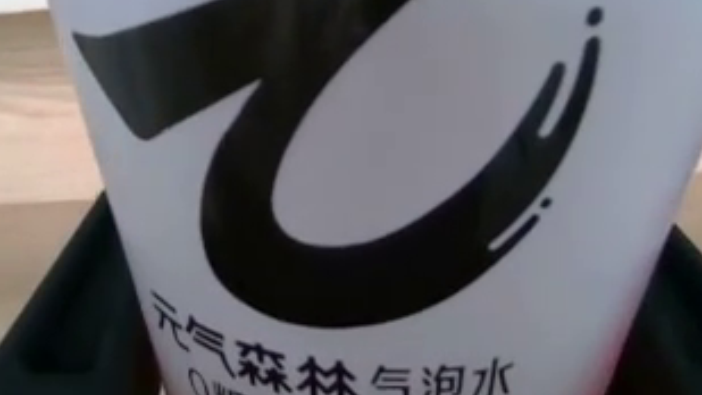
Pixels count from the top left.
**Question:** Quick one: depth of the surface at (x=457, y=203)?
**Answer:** Around 0.063 m.

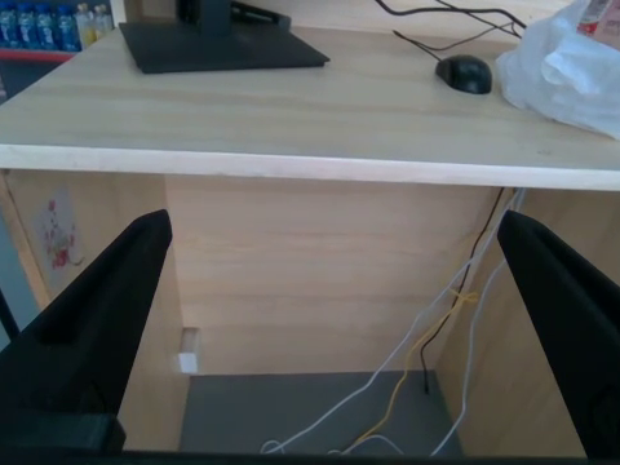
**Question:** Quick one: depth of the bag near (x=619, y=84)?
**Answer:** Around 0.367 m.

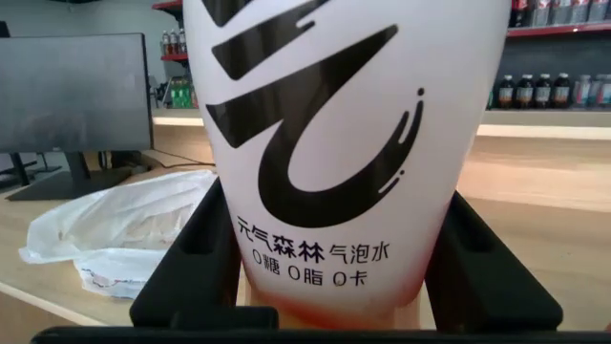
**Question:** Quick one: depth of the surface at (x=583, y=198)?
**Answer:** Around 0.563 m.

